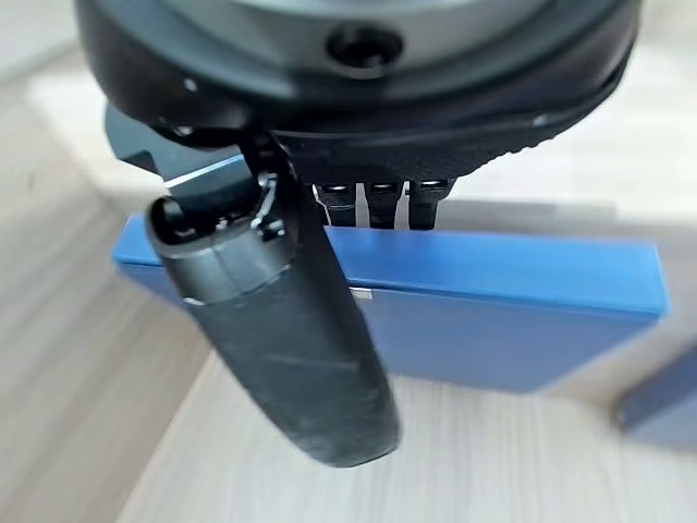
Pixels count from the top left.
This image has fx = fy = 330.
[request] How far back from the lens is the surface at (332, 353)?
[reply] 0.076 meters
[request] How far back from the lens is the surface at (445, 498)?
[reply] 0.309 meters
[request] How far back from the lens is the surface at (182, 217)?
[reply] 0.065 meters
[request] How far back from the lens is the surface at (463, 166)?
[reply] 0.063 meters
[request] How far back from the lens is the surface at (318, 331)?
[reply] 0.073 meters
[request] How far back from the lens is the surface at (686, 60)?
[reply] 0.133 meters
